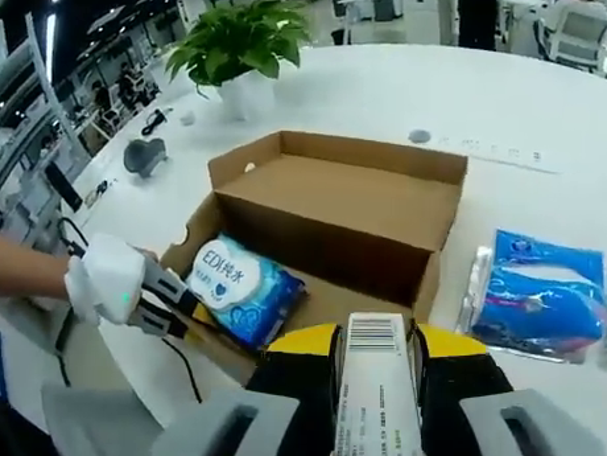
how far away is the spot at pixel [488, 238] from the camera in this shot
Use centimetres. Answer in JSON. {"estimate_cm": 28.1}
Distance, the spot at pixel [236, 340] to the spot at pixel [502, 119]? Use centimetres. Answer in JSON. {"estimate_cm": 57.3}
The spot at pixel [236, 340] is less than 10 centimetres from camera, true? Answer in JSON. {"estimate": false}
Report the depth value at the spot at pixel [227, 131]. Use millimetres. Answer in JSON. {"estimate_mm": 685}
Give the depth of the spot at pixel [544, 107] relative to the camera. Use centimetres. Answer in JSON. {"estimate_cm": 38.2}
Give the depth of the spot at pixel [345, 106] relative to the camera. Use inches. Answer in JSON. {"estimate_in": 22.8}
